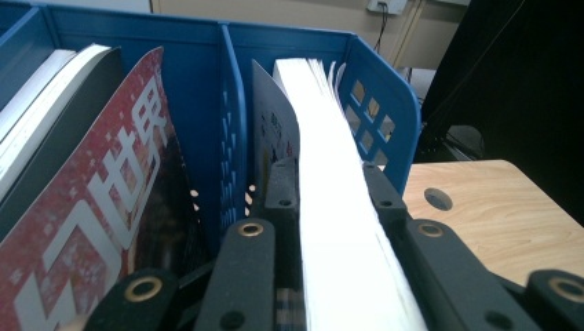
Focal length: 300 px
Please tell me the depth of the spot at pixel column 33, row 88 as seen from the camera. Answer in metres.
0.12 metres

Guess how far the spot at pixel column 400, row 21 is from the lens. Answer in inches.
57 inches

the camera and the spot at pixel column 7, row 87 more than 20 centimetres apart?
no

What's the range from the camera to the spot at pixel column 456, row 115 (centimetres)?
153 centimetres

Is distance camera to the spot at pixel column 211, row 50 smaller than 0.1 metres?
no

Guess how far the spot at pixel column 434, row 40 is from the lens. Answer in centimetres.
157 centimetres

